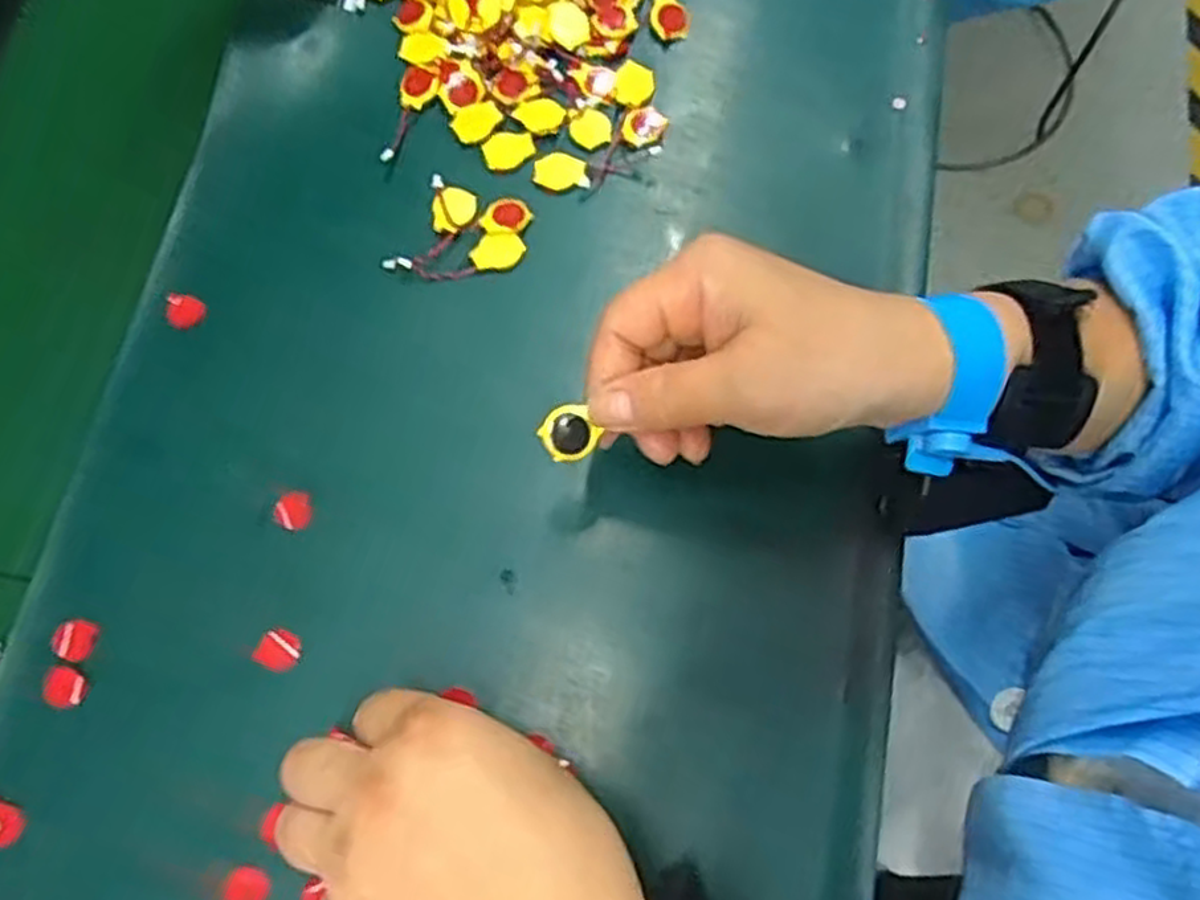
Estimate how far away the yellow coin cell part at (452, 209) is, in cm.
42.7
